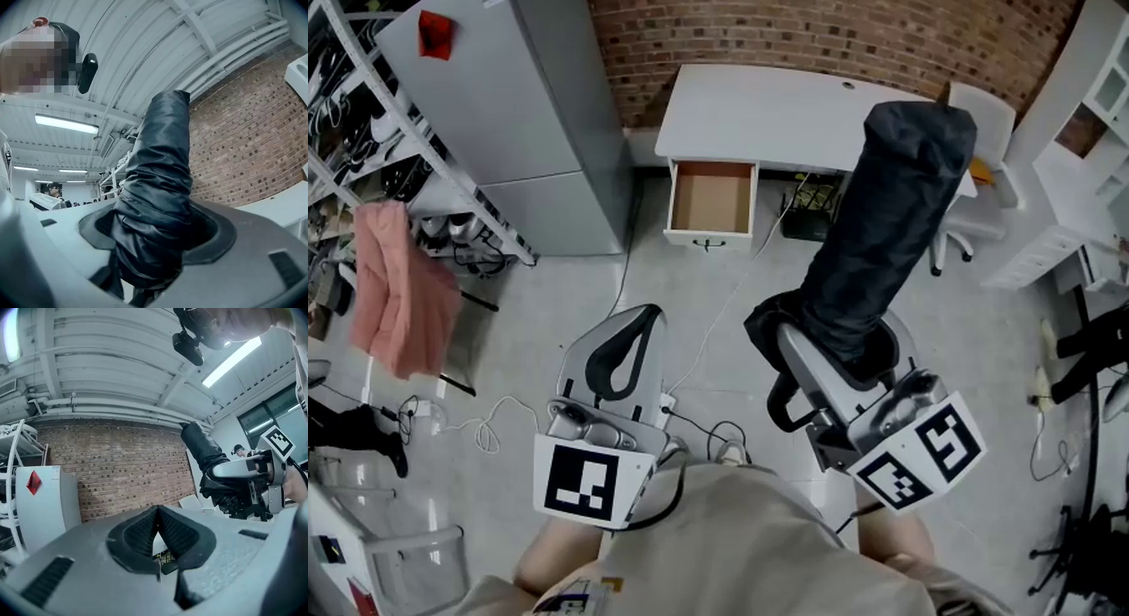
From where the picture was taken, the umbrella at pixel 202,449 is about 0.20 m away.
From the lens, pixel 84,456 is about 1.15 m away.
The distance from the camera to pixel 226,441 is 2.16 m.
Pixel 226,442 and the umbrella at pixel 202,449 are 2.82 m apart.
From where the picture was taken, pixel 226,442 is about 2.17 m away.
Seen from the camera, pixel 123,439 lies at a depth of 1.49 m.
